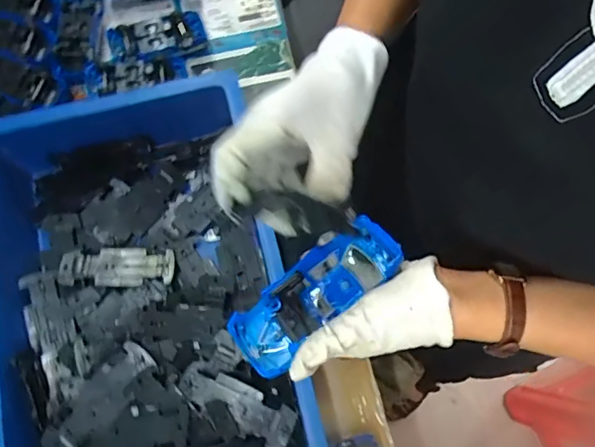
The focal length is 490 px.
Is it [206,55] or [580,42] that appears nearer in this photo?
[580,42]

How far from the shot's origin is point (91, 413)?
51.3cm

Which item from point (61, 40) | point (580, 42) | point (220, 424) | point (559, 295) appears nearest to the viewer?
point (580, 42)

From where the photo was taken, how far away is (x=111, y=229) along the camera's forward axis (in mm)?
597

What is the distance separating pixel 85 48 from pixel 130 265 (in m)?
0.313

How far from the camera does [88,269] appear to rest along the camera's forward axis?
0.561 meters

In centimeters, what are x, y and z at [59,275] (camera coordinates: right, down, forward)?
(-26.9, 5.9, 55.2)

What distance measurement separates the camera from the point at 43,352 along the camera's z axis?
0.546 metres

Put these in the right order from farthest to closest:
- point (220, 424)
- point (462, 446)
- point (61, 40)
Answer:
point (462, 446), point (61, 40), point (220, 424)

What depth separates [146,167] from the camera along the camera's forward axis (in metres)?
0.623

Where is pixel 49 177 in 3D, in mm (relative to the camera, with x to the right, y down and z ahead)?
(-323, -61, 636)

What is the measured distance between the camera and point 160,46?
2.170ft

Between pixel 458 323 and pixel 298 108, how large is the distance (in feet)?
0.582

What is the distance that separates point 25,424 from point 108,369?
0.091 metres

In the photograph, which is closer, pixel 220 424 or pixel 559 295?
pixel 559 295

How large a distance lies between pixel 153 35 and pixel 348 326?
528 mm

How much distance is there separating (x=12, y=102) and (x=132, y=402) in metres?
0.422

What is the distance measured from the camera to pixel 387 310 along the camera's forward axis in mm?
318

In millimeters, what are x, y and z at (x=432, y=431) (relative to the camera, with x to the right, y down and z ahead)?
(344, 532, 1249)

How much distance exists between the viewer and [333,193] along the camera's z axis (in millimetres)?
319

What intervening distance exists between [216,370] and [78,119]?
32.4 centimetres

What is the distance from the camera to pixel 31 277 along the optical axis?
1.805ft

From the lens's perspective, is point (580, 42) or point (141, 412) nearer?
point (580, 42)
